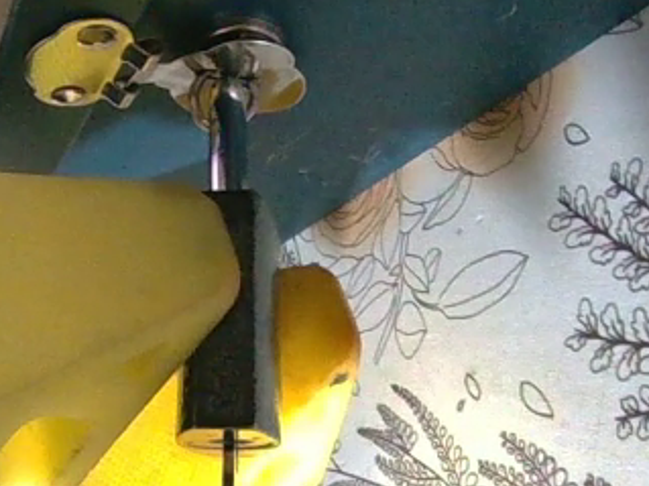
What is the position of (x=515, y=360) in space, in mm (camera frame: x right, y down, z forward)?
(27, 17, 119)

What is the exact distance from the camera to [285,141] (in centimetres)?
13.2

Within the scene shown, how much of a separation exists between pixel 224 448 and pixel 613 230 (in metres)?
0.06

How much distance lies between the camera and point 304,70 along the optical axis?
0.11m

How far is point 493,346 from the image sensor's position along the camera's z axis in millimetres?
123

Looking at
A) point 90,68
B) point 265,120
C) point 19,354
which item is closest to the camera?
point 19,354

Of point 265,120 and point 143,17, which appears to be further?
point 265,120

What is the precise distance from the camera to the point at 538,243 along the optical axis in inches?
4.65

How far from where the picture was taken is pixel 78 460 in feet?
0.28

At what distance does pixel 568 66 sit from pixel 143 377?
7.4cm

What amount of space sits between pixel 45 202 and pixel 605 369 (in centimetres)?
7.2

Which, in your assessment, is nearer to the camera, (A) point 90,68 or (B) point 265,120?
(A) point 90,68

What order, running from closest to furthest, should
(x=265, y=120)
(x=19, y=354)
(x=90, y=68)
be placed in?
(x=19, y=354), (x=90, y=68), (x=265, y=120)

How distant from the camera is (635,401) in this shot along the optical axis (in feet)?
0.33

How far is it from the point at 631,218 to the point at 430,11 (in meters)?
0.04

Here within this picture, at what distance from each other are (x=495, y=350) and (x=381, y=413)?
0.105 feet

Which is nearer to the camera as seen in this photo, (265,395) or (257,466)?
(265,395)

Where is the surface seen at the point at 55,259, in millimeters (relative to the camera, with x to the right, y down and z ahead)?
(-29, 2, 82)

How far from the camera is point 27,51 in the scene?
0.09 meters

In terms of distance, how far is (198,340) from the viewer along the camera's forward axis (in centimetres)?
8.7

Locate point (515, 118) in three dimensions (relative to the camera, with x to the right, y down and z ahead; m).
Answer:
(0.029, -0.019, 0.125)

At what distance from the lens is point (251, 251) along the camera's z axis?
9.0cm

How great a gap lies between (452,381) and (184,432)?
0.06 metres
